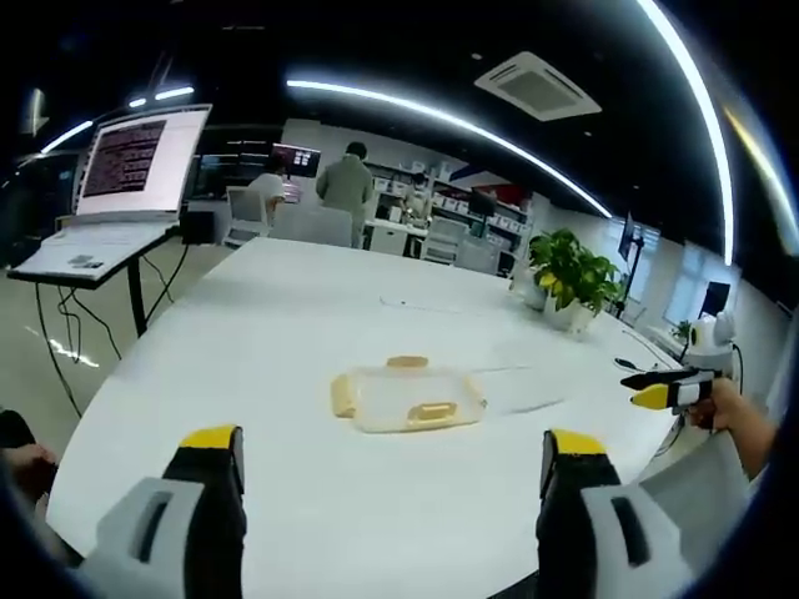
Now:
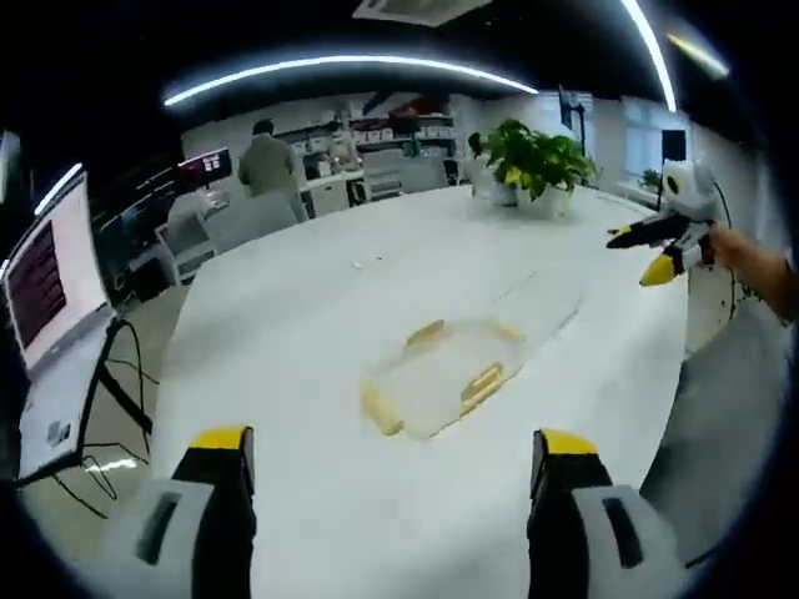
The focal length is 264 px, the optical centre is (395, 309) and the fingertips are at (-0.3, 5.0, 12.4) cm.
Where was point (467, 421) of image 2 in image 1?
[407, 437]
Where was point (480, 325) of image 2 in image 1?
[456, 379]
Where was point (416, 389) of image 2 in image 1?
[377, 396]
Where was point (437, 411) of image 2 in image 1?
[385, 414]
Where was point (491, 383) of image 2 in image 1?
[440, 418]
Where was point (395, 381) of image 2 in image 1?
[364, 384]
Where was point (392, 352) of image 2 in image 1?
[372, 364]
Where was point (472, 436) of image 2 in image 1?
[406, 448]
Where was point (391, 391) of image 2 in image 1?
[356, 385]
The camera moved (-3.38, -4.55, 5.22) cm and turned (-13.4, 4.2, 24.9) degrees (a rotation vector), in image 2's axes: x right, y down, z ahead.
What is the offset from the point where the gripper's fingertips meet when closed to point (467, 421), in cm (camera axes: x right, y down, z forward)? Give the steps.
Same point in image 1: (407, 437)
Lens distortion: small
With the camera's turn undone = (407, 437) rotated by (13.4, -4.2, -24.9) degrees = (424, 357)
Disparity in y = 357 - 421 = -64 px
Pixels from centre = 357 - 309 = 48 px
Depth = (focal length * move down - pixels from centre * move ahead) / disparity = (264 * (-4.55) - 48 * 5.22) / (-64) = (-1201.2 - 250.56) / (-64) = -1451.76 / (-64) = 22.7 cm
Right of the camera ≈ 6.8 cm
Down from the camera ≈ 10.6 cm
From the fingertips = (right, down, depth) - fingertips = (6.8, 10.6, 22.7) - (-0.3, 5.0, 12.4) = (7.1, 5.6, 10.3) cm
Would closing now pinch that exact spot? no
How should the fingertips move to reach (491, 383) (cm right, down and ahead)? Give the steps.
Same point in image 1: (440, 418)
Lens distortion: small
With the camera's turn undone = (440, 418) rotated by (13.4, -4.2, -24.9) degrees = (445, 329)
Disparity in y = 329 - 383 = -54 px
Pixels from centre = 329 - 309 = 20 px
Depth = (focal length * move down - pixels from centre * move ahead) / disparity = (264 * (-4.55) - 20 * 5.22) / (-54) = (-1201.2 - 104.4) / (-54) = -1305.6 / (-54) = 24.2 cm
Right of the camera ≈ 9.5 cm
Down from the camera ≈ 7.4 cm
From the fingertips = (right, down, depth) - fingertips = (9.5, 7.4, 24.2) - (-0.3, 5.0, 12.4) = (9.8, 2.4, 11.8) cm
Would closing now pinch that exact spot? no
